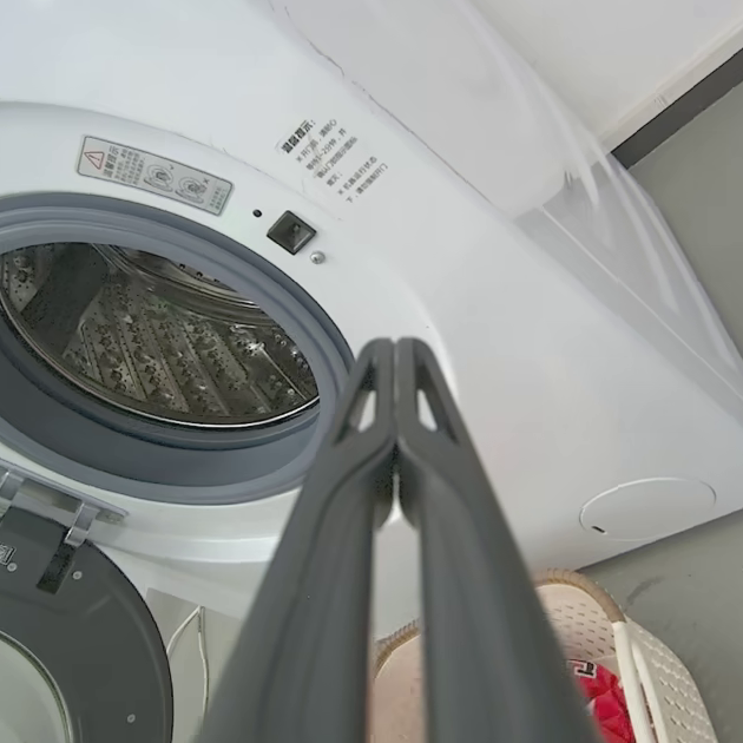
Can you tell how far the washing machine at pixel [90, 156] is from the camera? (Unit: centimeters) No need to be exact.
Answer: around 32 centimeters
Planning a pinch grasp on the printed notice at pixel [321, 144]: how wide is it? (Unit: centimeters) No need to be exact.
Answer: around 3 centimeters
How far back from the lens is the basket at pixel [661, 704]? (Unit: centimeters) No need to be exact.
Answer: around 38 centimeters
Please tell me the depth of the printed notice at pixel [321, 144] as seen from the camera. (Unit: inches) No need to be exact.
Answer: around 11 inches
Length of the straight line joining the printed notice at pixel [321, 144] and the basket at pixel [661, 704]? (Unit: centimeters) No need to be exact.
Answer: around 42 centimeters
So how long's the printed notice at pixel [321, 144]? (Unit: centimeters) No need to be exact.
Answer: around 5 centimeters
